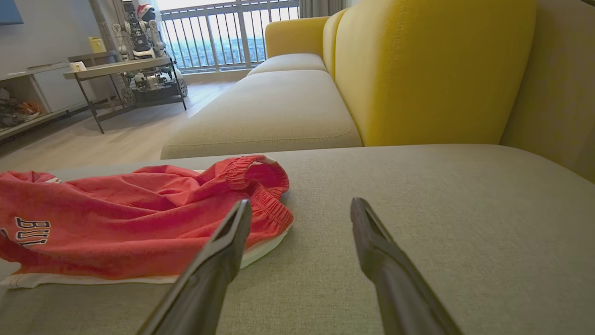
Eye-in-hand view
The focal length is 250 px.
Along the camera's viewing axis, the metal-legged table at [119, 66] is 71.7 in out.
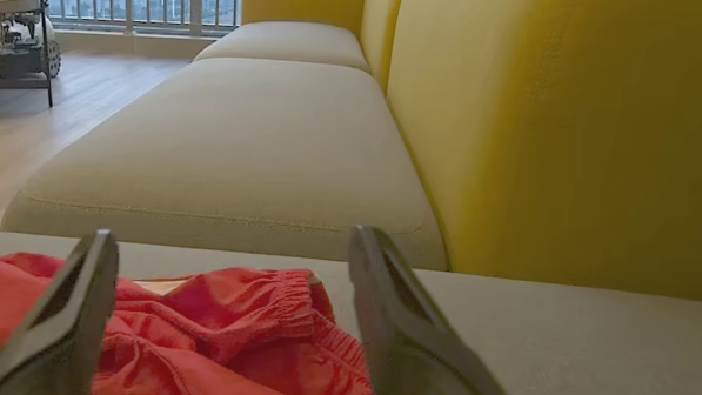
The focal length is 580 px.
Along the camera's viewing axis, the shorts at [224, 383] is 10.5 in out.
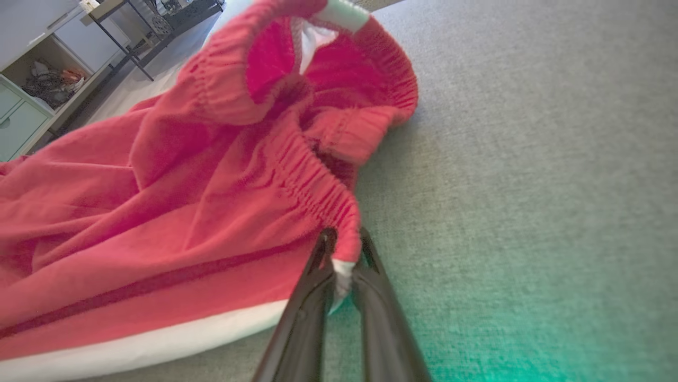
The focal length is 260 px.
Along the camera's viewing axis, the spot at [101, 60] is 75.3 in out.
